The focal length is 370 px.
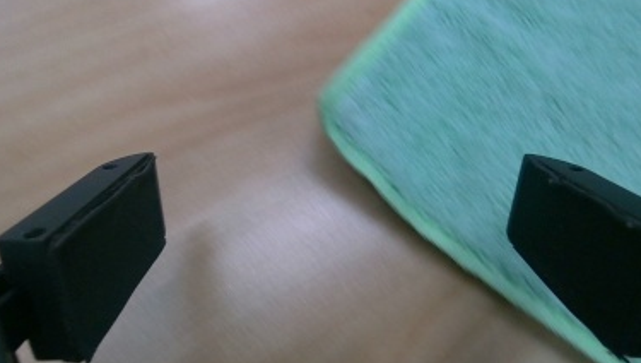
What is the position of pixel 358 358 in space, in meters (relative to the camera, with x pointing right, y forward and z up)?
(0.010, 0.104, -0.049)

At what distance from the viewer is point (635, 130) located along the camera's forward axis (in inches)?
5.35

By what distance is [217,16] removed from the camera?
0.151 metres

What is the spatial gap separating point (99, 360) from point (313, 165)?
84 millimetres

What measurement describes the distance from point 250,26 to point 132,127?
61 millimetres

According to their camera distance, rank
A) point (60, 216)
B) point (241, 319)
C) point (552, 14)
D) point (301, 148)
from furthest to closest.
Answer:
point (552, 14)
point (301, 148)
point (241, 319)
point (60, 216)

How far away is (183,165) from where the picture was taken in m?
0.124

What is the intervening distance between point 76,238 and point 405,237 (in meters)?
0.089

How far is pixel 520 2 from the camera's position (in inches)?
6.31

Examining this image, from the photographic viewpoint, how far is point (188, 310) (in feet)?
0.350

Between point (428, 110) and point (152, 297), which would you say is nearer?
point (152, 297)

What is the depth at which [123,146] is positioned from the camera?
12.6 cm

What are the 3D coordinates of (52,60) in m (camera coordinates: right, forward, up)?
(-0.104, 0.139, 0.047)

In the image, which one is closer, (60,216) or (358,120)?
(60,216)

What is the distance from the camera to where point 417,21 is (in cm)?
15.4

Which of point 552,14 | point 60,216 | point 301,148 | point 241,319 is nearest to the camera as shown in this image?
point 60,216

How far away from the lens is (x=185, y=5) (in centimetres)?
15.3

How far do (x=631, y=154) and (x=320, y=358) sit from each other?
0.128 meters

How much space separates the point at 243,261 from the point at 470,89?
103mm

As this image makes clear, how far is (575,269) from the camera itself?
74mm

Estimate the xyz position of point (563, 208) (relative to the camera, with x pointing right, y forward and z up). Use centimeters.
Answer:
(4.9, 7.5, -0.5)

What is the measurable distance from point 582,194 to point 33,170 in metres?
0.155

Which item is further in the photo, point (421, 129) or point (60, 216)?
point (421, 129)
